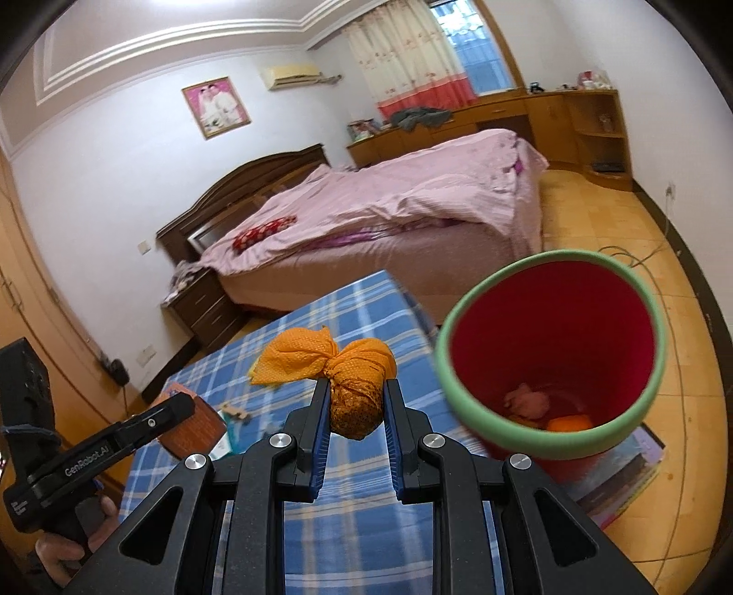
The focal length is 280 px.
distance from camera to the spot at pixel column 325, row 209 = 154.8 cm.
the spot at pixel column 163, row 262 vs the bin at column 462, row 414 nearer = The bin at column 462, row 414.
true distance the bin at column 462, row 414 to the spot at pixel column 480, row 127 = 311.2 cm.
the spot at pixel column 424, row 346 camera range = 31.3 cm.
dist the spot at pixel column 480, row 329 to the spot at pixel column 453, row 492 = 29.8 cm.
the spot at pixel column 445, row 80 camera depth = 225.9 cm.
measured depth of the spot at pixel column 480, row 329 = 32.4 cm.
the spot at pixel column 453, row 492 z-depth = 5.4 cm.
